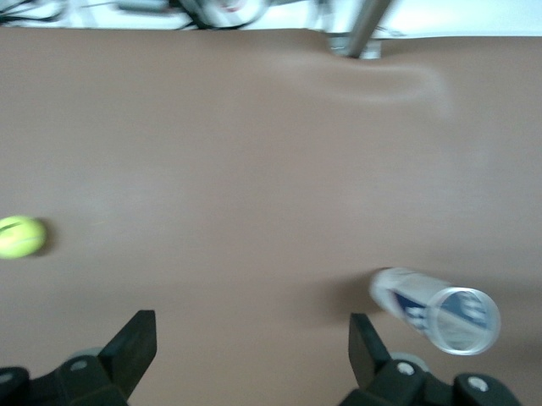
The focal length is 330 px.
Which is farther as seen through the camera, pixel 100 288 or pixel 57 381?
pixel 100 288

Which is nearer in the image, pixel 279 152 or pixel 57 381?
pixel 57 381

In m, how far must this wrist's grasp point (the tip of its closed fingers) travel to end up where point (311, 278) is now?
0.418

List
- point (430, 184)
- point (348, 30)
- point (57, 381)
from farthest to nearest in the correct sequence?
point (430, 184) > point (348, 30) > point (57, 381)

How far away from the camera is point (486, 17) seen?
1.898ft

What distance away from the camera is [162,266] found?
0.566 metres

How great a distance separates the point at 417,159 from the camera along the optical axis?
58.5 centimetres

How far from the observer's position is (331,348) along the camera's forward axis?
566 millimetres

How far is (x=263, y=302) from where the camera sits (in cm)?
56.7

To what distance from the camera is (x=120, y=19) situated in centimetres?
57.4

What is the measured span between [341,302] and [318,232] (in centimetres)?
12.8

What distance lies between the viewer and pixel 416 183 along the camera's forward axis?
1.913ft

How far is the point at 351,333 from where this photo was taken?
0.486 ft

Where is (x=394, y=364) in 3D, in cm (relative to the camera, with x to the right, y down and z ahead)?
(4.1, 5.3, 11.0)

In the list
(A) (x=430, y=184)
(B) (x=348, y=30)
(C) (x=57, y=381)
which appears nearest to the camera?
(C) (x=57, y=381)

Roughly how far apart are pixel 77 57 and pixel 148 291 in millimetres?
434

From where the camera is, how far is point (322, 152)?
0.580 metres

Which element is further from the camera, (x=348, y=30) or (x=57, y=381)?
(x=348, y=30)

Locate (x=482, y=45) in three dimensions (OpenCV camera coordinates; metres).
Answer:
(0.382, -0.296, 0.596)

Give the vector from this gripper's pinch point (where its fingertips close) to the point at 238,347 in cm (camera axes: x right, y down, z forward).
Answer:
(-5.0, 18.0, 39.9)

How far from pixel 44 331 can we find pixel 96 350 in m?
0.097

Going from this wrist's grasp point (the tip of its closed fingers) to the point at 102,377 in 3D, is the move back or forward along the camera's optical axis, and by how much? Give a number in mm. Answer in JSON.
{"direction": "back", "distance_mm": 65}

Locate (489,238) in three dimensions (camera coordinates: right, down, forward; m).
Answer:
(0.385, 0.058, 0.582)

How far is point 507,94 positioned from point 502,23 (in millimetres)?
125

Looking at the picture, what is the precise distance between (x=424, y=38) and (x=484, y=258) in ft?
1.353

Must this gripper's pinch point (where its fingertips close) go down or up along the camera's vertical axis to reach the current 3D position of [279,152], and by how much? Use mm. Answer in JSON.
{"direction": "up", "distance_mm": 157}

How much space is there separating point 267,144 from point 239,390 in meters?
0.429
